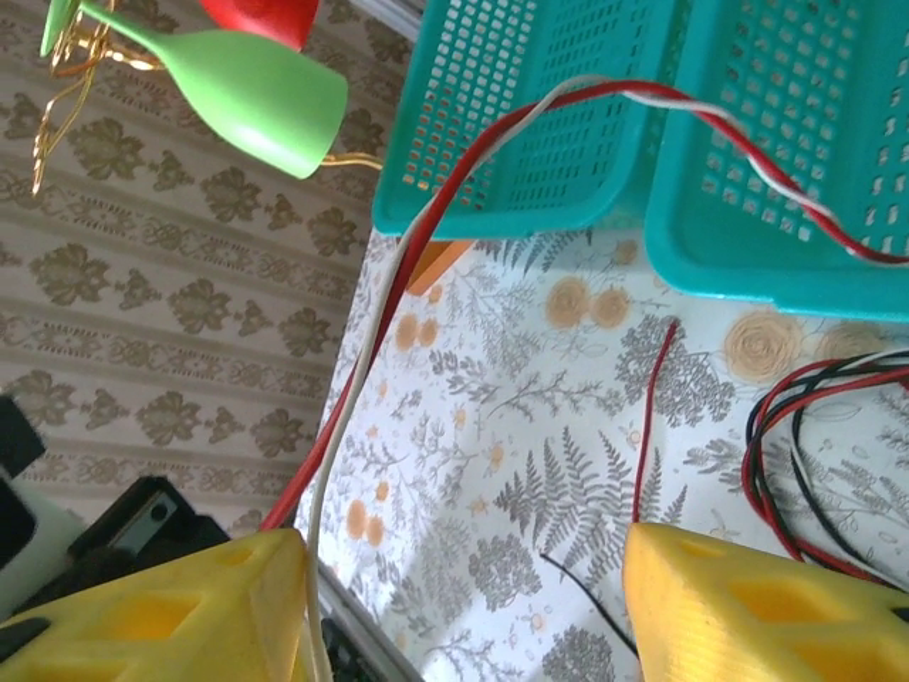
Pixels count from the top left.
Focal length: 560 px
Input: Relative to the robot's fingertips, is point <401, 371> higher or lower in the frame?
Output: higher
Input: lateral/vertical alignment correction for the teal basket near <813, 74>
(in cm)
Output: right: 17.5, then up: 7.6
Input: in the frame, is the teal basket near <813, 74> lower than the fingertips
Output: no
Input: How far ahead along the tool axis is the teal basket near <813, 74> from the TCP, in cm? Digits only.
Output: 22.8
